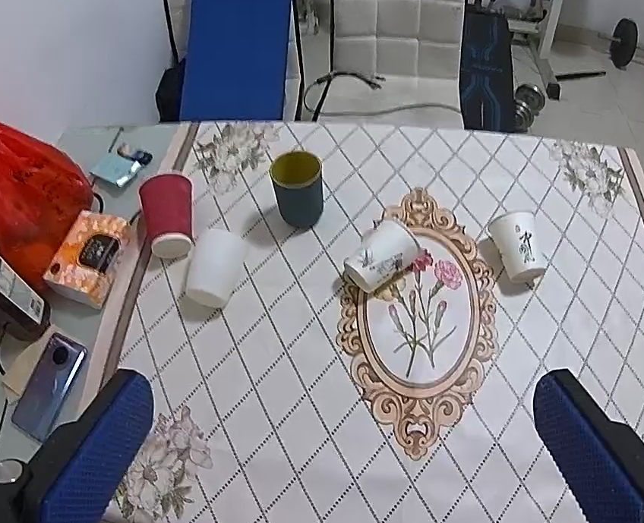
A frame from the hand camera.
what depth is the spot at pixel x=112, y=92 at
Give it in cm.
106.3 centimeters.
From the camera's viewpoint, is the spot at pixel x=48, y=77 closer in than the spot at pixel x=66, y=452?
Nope.
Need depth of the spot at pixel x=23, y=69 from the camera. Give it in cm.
71.9 centimeters.
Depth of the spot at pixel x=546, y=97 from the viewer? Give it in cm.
196.2 centimeters.
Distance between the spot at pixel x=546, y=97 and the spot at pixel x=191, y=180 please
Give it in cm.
187.5 centimeters.
